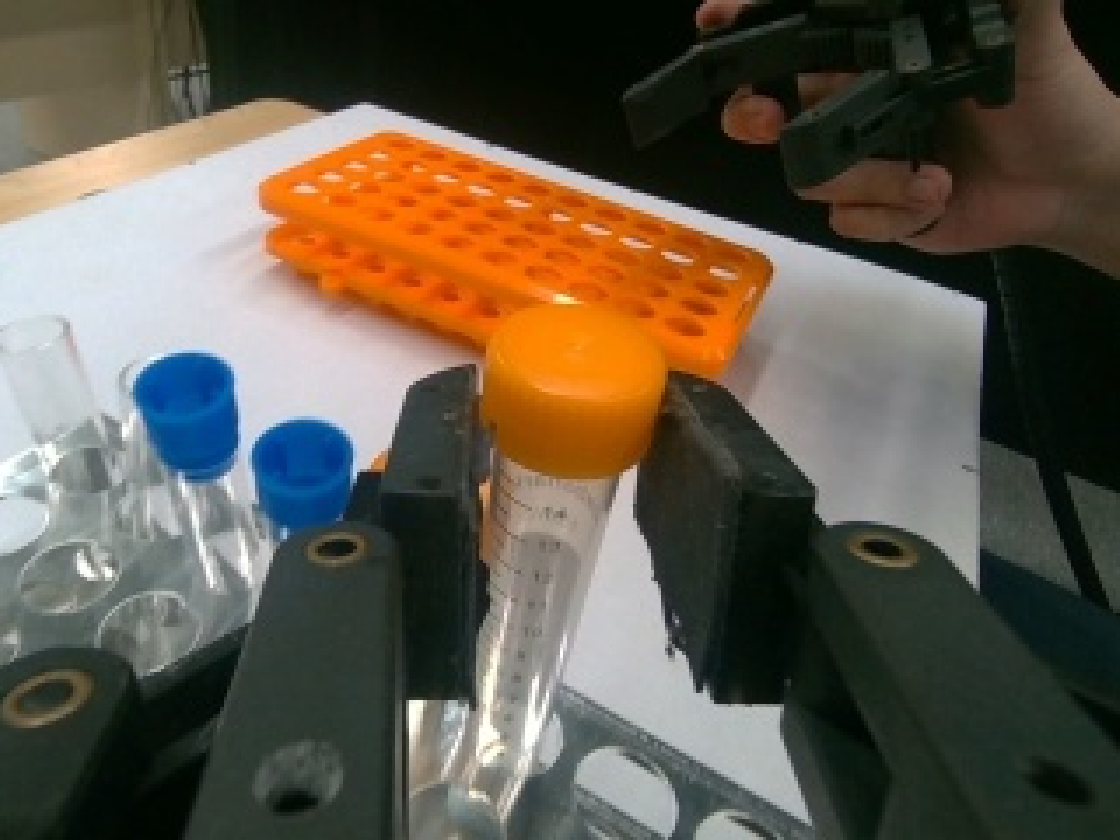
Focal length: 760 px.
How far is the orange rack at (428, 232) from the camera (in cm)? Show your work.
Physical size ≈ 24.2 cm
Edges: (267, 180), (739, 337)
Size in pixels = √((739 − 267)² + (337 − 180)²) = 497 px
Distance = focal length × physical size ÷ size in pixels = 760 × 24.2 ÷ 497 = 37.0 cm
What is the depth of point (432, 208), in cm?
38.5
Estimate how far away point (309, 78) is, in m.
1.418
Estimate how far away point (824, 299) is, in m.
0.464
